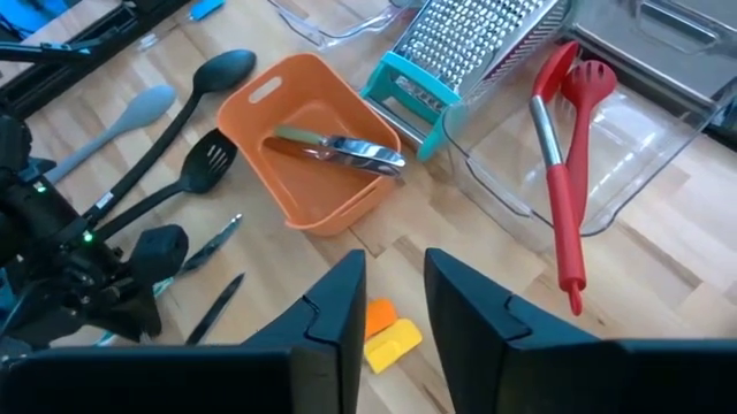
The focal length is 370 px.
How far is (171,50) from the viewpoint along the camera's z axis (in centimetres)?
60.8

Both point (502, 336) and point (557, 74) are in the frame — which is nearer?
point (502, 336)

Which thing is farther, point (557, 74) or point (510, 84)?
point (510, 84)

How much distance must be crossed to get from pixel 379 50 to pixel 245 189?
10.57 inches

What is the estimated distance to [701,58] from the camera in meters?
0.384

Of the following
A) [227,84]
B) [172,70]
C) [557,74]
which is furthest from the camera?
[172,70]

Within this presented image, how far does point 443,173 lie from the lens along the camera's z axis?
444 millimetres

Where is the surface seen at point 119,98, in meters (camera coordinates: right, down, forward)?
(-0.393, -0.169, 0.587)

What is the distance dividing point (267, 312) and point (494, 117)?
1.153 ft

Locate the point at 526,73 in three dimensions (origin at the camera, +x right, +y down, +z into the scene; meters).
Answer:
(0.201, -0.166, 0.468)

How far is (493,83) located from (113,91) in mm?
580

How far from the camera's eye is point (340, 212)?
366 millimetres

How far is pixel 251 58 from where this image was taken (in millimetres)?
551

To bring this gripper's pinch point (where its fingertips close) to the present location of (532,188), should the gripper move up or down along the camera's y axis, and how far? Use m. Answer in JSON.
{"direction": "up", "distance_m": 0.038}

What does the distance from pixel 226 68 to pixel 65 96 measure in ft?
1.002

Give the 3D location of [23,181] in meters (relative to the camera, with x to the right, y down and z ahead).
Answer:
(-0.285, -0.020, 0.307)

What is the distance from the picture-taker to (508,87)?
466mm

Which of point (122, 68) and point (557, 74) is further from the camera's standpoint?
point (122, 68)

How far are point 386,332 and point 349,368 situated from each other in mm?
330

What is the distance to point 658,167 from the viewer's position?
0.401 meters

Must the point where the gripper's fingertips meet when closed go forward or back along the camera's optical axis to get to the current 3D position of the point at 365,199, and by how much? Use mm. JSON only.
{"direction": "forward", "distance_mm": 280}

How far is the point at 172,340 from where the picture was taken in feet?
1.396

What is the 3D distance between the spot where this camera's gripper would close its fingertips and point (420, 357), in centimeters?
30.0

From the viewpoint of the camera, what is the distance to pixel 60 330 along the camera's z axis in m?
0.320

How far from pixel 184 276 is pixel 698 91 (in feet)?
2.038

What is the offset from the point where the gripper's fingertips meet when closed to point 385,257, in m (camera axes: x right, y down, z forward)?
(0.010, 0.039, 0.310)

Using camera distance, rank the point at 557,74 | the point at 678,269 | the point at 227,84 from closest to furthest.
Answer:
the point at 678,269, the point at 557,74, the point at 227,84
